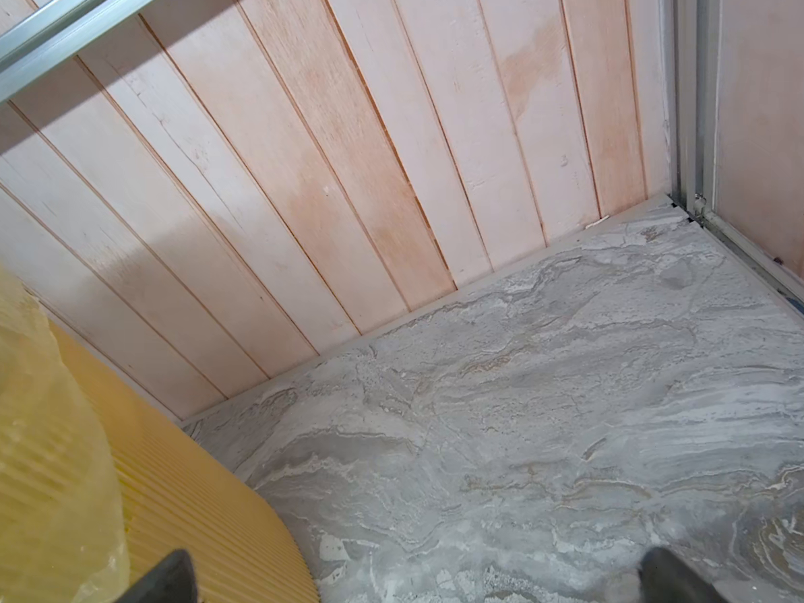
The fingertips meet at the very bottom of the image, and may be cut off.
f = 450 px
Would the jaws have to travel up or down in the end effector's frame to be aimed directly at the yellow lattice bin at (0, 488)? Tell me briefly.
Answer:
Move down.
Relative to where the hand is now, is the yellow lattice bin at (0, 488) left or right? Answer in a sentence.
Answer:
The yellow lattice bin at (0, 488) lies to the gripper's left.
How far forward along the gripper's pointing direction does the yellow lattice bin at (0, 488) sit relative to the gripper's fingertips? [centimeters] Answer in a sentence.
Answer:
The approach depth from the fingertips to the yellow lattice bin at (0, 488) is about 6.4 cm.
